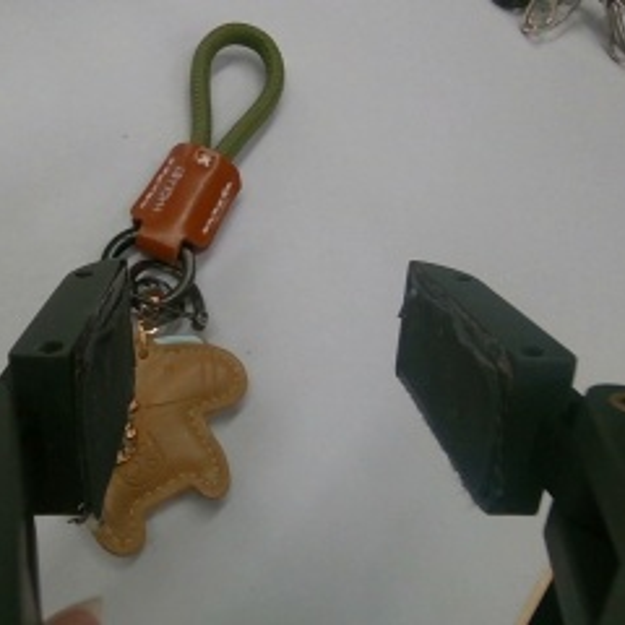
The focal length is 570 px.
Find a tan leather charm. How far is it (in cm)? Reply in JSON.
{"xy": [191, 376], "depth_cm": 15.3}
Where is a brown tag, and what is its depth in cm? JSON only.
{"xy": [183, 204], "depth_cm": 16.9}
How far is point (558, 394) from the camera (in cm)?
7.7
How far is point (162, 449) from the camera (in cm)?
14.5
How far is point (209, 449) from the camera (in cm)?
14.7
